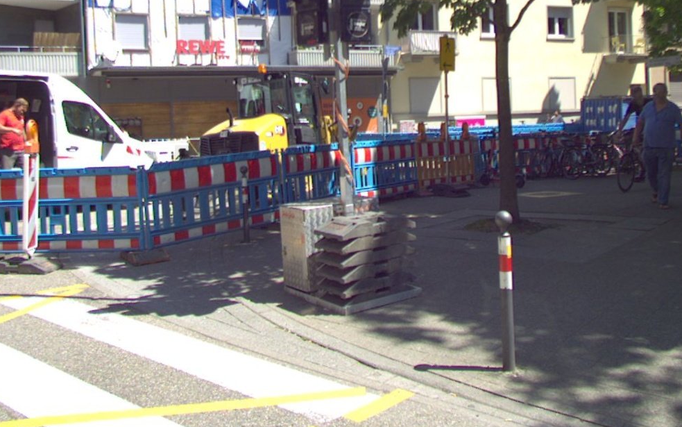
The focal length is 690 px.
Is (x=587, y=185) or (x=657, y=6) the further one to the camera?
(x=657, y=6)

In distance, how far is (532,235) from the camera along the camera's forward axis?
8190 mm

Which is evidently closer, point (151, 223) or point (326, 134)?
point (151, 223)

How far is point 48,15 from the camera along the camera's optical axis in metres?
25.9

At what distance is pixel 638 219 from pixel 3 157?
9.71m

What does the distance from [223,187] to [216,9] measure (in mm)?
19957

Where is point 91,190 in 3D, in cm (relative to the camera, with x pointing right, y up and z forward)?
(-287, 26, 786)

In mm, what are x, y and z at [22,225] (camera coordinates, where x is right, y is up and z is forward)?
(-5375, -199, 11565)

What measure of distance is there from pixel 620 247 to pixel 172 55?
21695mm

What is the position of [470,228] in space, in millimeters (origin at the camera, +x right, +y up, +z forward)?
(1666, -176, 9143)

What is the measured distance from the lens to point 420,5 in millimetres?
30652

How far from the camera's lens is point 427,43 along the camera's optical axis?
29531 mm

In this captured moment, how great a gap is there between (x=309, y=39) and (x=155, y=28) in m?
7.09

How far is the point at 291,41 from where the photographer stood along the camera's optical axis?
91.8 feet

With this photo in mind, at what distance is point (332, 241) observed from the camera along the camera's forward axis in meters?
8.51

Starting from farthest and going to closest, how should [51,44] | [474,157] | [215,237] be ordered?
[51,44], [474,157], [215,237]

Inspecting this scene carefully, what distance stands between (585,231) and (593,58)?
1144 inches

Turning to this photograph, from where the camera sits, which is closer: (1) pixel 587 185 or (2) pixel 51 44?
(1) pixel 587 185

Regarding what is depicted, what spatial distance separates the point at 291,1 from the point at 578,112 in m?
15.7

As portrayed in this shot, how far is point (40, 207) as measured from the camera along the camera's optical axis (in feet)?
24.2

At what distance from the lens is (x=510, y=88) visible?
3277cm

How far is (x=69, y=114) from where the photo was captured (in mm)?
11941

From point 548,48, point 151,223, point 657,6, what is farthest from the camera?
point 548,48
